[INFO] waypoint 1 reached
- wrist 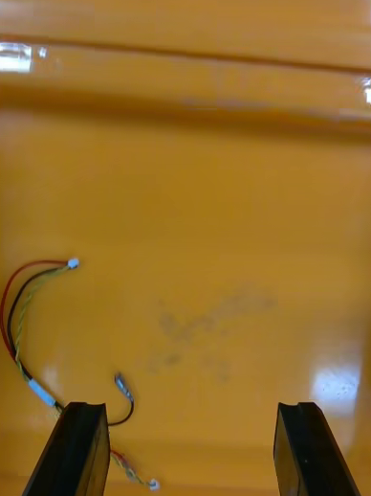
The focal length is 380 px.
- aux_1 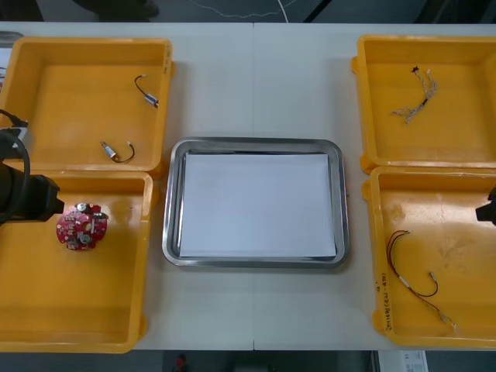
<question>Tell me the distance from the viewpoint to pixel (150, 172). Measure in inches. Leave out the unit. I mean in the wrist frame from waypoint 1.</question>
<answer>8.5</answer>
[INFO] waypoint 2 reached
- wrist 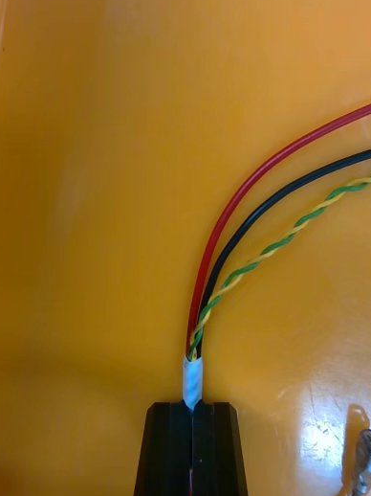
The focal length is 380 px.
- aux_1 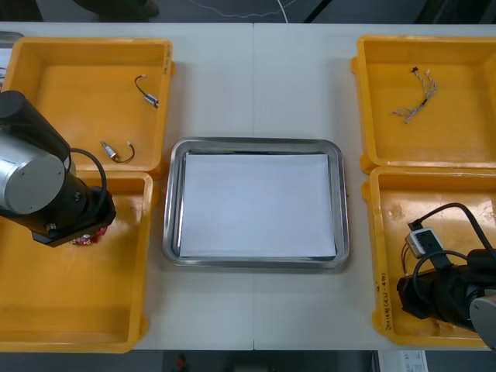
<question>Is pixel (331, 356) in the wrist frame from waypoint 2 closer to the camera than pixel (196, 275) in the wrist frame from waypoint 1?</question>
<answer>Yes.</answer>
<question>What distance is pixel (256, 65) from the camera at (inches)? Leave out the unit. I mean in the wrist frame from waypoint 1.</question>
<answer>5.5</answer>
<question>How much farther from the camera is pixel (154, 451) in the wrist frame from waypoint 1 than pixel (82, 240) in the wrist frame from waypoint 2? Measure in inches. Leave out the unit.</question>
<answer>7.5</answer>
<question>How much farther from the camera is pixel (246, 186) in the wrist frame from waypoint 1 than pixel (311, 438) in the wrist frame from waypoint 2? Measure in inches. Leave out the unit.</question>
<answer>4.5</answer>
